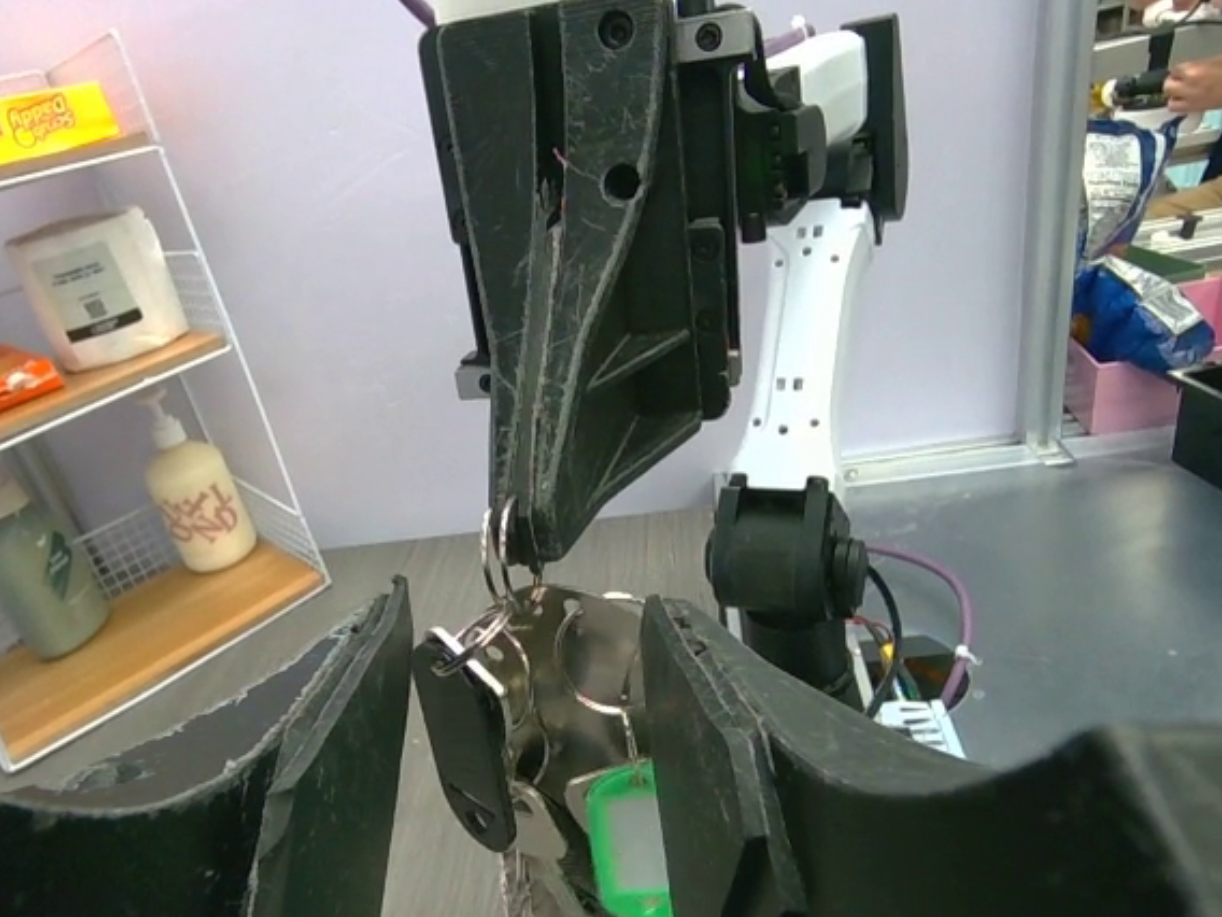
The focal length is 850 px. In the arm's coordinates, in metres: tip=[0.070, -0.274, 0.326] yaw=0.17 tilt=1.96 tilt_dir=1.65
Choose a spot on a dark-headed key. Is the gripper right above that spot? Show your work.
Dark-headed key: at (463, 739)
Where the gripper would land: (547, 671)
Gap right in the image ≈ -0.017 m
Gap up in the image ≈ -0.007 m
Image right, in the arm's axes = (cos(yaw), sin(yaw)) = (cos(0.17), sin(0.17)) = (0.986, 0.169)
Image up, in the arm's axes = (-sin(yaw), cos(yaw)) = (-0.169, 0.986)
Move = gap right × image right + gap up × image up = -0.017 × (0.986, 0.169) + (-0.007) × (-0.169, 0.986) = (-0.016, -0.010) m
Target = tip + move = (0.070, -0.274) + (-0.016, -0.010) = (0.054, -0.284) m
Distance to move = √((-0.016)² + (-0.010)²) = 0.019 m
Lined up (within 0.02 m)? 0.019 < 0.02, so yes
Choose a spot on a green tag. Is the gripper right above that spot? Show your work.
Green tag: at (629, 844)
Where the gripper would land: (547, 671)
Gap right in the image ≈ 0.008 m
Gap up in the image ≈ -0.016 m
Image right, in the arm's axes = (cos(yaw), sin(yaw)) = (cos(0.17), sin(0.17)) = (0.986, 0.169)
Image up, in the arm's axes = (-sin(yaw), cos(yaw)) = (-0.169, 0.986)
Move = gap right × image right + gap up × image up = 0.008 × (0.986, 0.169) + (-0.016) × (-0.169, 0.986) = (0.011, -0.014) m
Target = tip + move = (0.070, -0.274) + (0.011, -0.014) = (0.081, -0.288) m
Distance to move = √(0.011² + (-0.014)²) = 0.018 m
Lined up (within 0.02 m)? 0.018 < 0.02, so yes
